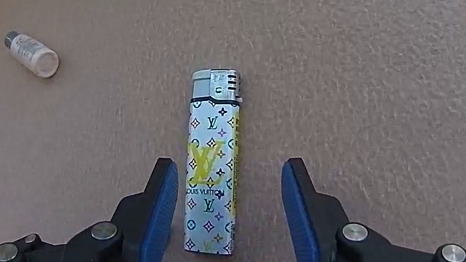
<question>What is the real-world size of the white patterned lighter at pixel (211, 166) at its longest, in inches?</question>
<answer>3.2 inches</answer>
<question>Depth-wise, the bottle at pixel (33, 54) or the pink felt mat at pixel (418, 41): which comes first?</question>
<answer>the pink felt mat</answer>
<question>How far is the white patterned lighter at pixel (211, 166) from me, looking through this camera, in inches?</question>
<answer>5.4 inches</answer>
